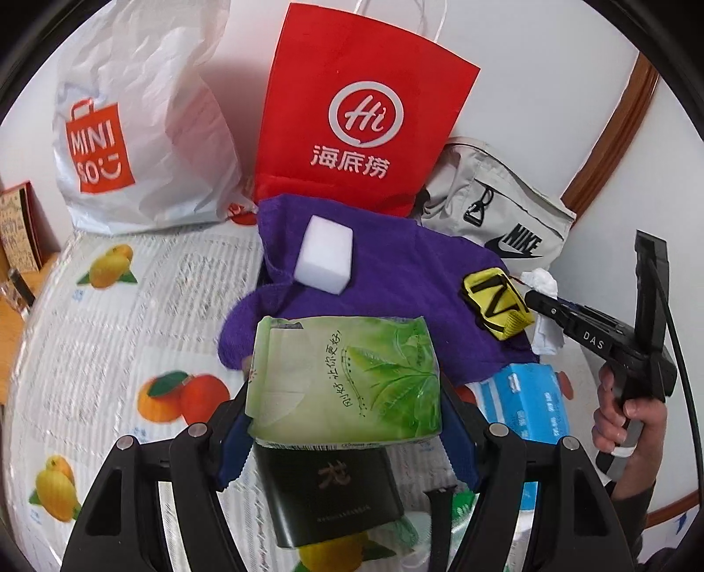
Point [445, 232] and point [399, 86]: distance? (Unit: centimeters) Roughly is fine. 23 cm
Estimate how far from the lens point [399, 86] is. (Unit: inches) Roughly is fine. 9 in from the camera.
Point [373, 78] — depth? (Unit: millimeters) Estimated at 211 mm.
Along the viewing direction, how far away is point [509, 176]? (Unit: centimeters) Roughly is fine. Close to 33 cm.
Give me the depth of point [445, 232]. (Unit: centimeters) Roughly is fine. I'd say 39 cm.
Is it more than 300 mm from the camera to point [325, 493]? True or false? False
